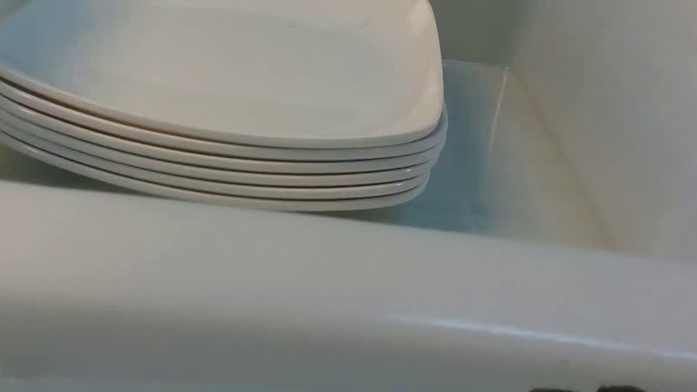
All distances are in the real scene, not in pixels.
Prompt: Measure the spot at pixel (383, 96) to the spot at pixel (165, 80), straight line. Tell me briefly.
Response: approx 11.9 cm

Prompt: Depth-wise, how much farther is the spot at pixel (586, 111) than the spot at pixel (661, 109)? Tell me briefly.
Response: Around 8.1 cm deeper.

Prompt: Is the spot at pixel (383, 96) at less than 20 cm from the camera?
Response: no

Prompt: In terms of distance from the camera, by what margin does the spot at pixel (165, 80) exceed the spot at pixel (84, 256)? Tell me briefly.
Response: It's 28.6 cm farther away.

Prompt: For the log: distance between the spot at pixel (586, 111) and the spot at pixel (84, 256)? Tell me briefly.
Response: 41.8 cm or so.

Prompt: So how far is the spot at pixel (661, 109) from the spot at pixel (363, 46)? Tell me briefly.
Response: Just about 17.6 cm.

